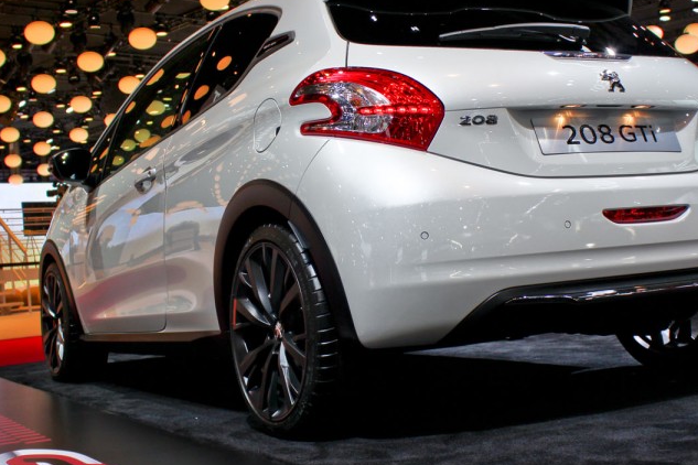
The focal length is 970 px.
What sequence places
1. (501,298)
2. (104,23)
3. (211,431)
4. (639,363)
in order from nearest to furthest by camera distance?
1. (501,298)
2. (211,431)
3. (639,363)
4. (104,23)

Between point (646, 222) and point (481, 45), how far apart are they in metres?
0.72

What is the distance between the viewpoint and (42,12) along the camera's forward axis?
863 inches

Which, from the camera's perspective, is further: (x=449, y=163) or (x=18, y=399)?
(x=18, y=399)

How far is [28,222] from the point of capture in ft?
75.1

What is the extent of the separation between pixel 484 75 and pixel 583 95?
1.02 feet

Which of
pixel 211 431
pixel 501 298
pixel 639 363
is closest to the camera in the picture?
pixel 501 298

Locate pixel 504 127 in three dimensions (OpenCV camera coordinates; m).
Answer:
(0.45, -0.30, 2.77)

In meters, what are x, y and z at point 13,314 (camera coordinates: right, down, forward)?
(-5.28, 1.29, 15.25)

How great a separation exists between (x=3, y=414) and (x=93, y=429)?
785 millimetres

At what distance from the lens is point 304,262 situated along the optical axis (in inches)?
112

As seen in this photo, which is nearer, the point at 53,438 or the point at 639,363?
the point at 53,438

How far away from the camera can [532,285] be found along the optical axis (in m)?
2.70

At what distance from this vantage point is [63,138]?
4361cm

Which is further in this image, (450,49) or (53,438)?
(53,438)

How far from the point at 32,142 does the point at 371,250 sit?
1788 inches

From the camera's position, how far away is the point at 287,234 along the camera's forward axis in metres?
2.92

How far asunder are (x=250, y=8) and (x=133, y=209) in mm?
1021

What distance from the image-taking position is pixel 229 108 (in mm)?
3337

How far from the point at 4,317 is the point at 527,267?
12.6 meters

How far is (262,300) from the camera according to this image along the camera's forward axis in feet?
10.2

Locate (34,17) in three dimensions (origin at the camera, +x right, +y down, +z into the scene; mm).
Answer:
(-7064, -4847, 21661)

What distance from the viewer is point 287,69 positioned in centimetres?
304
